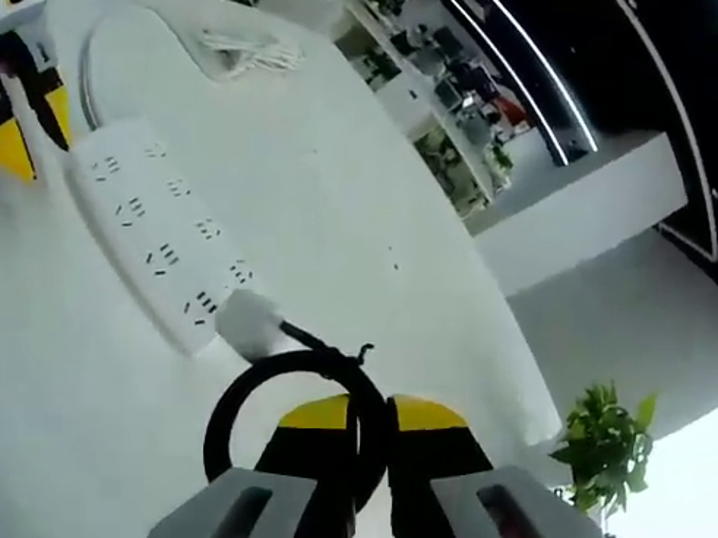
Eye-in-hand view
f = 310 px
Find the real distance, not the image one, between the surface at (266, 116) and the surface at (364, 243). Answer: It comes to 24.3 cm.
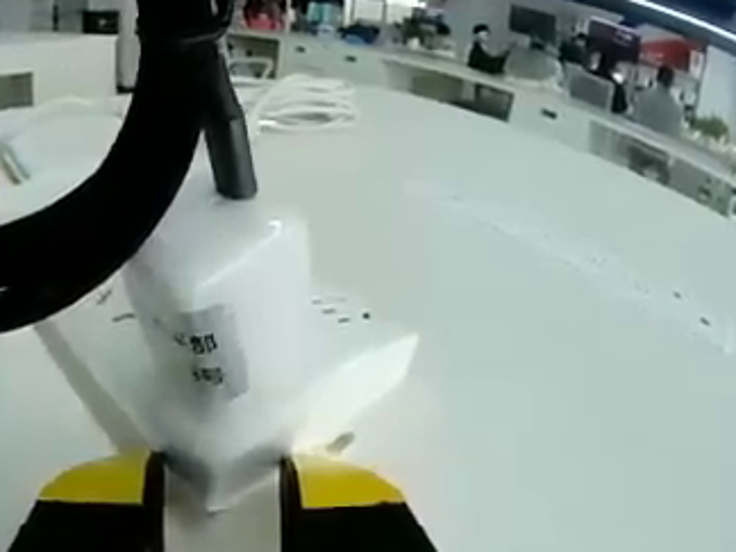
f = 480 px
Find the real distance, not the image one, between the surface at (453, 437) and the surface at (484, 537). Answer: It comes to 4.1 cm.
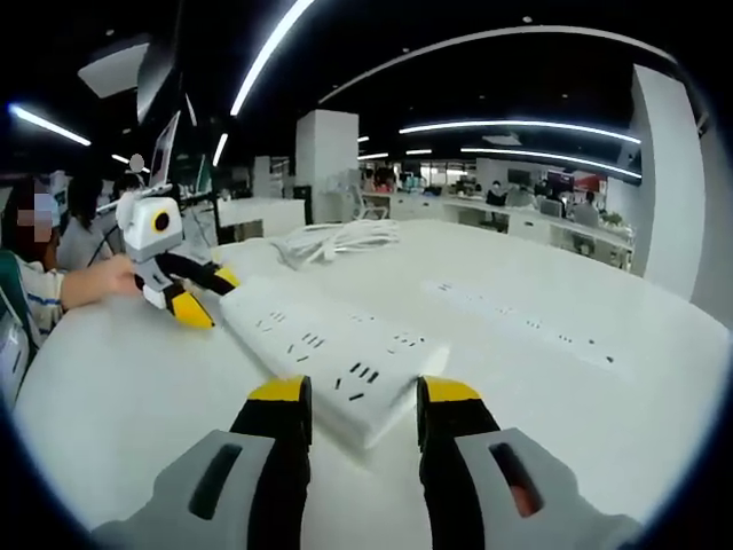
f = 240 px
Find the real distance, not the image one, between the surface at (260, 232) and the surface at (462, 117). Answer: It comes to 427.9 cm.
